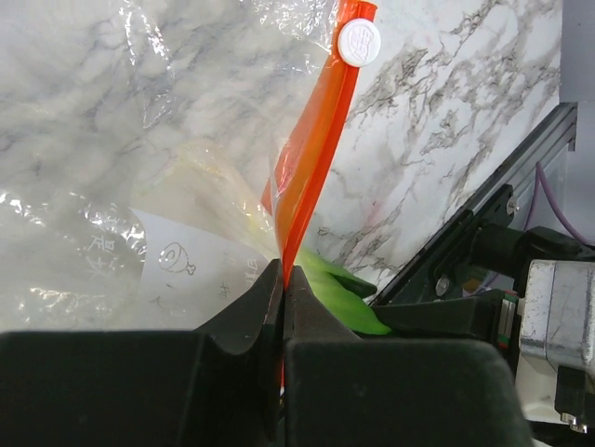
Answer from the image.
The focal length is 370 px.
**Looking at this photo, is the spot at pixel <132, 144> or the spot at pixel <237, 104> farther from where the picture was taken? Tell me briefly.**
Probably the spot at pixel <237, 104>.

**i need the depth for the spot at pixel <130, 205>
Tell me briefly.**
Somewhere near 22.6 cm.

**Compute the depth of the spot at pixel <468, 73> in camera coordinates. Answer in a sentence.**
The depth is 40.2 cm.

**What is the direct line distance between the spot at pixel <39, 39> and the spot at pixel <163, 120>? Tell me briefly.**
Roughly 6.9 cm in a straight line.

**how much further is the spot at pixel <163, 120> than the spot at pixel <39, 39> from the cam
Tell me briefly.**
Around 4.5 cm, I think.

